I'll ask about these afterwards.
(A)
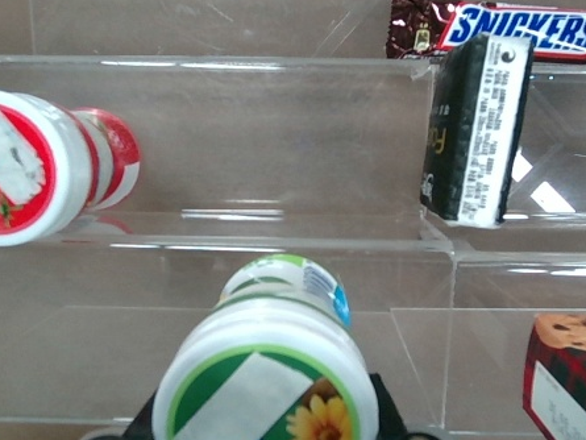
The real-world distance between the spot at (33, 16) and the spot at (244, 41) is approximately 13.8 cm.
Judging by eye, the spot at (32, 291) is 22.0 cm from the camera.
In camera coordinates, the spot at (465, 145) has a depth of 19.8 cm.
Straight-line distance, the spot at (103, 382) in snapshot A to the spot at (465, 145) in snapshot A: 17.7 cm.
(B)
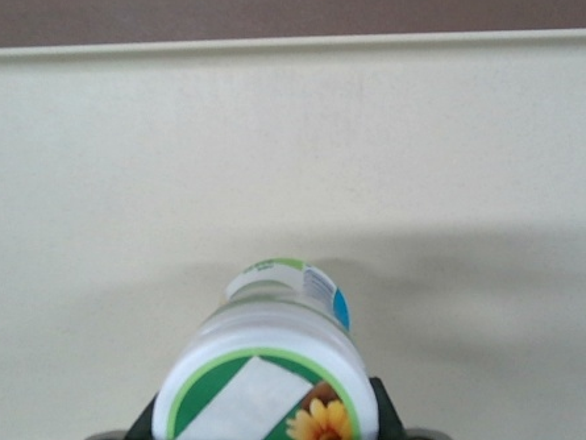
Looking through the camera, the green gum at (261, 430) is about 11.3 cm away.
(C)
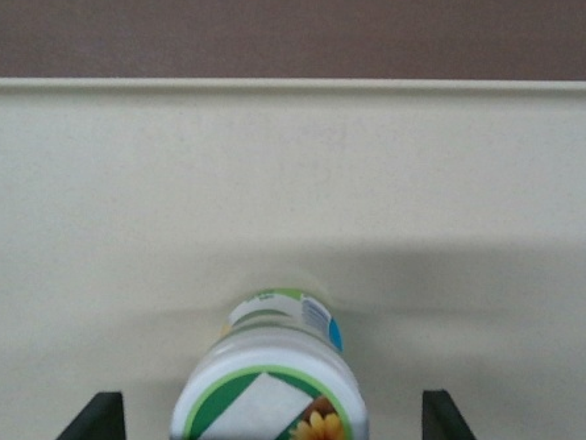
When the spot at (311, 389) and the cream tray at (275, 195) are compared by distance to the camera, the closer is the spot at (311, 389).
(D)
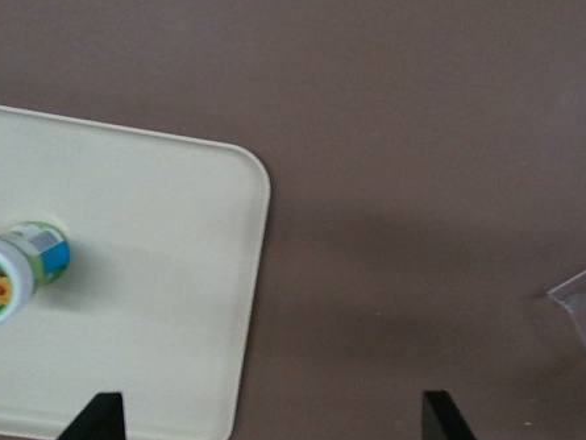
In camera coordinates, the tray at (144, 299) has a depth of 41.3 cm.
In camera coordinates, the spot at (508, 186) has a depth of 40.3 cm.
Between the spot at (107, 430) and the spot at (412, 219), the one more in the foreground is the spot at (107, 430).
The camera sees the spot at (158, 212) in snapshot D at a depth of 40.0 cm.
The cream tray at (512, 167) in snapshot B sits 23.4 cm from the camera.
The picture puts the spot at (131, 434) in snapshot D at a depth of 43.5 cm.
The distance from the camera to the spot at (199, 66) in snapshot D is 38.0 cm.
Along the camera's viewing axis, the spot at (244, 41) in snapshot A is 33.0 cm out.
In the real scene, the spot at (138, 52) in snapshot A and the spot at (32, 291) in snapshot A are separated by 18.1 cm, point to point.
